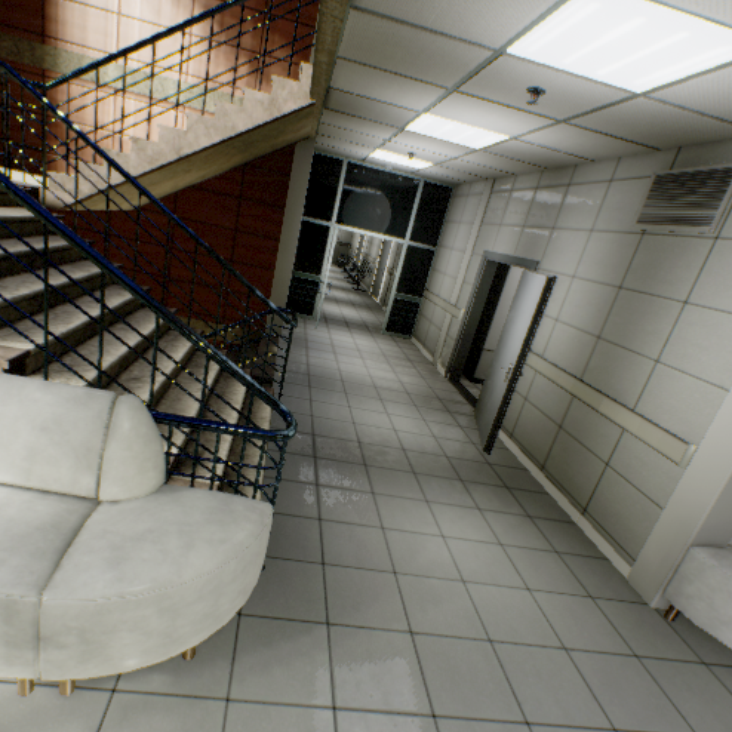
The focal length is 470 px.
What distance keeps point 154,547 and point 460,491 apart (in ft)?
10.5

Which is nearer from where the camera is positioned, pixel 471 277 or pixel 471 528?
pixel 471 528

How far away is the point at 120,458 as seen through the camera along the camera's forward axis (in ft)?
7.11

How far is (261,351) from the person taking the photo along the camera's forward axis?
24.1ft

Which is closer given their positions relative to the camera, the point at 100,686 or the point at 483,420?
the point at 100,686

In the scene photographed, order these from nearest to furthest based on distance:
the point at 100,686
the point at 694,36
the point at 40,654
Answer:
the point at 40,654 < the point at 100,686 < the point at 694,36

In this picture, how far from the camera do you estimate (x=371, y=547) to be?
11.0 ft

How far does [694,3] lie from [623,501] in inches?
130

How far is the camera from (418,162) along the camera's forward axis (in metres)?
8.29

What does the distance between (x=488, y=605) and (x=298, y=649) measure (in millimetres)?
1369

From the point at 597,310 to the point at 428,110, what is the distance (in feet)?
8.52

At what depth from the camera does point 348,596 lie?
2.82 metres

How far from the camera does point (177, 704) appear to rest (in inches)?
75.6

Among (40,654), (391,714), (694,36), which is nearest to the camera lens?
(40,654)

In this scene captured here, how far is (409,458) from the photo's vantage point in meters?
4.95

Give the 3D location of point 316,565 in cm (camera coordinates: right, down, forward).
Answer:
(-33, 133, 302)

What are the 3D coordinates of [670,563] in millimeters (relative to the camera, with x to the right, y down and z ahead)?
(2182, 1441, 3453)

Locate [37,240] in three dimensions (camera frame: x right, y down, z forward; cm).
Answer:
(-281, -105, 398)

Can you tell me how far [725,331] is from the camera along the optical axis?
3.55 meters

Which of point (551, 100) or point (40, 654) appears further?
point (551, 100)

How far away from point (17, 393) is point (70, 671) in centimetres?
124

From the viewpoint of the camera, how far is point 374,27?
10.8ft

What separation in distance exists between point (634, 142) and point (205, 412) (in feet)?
14.7
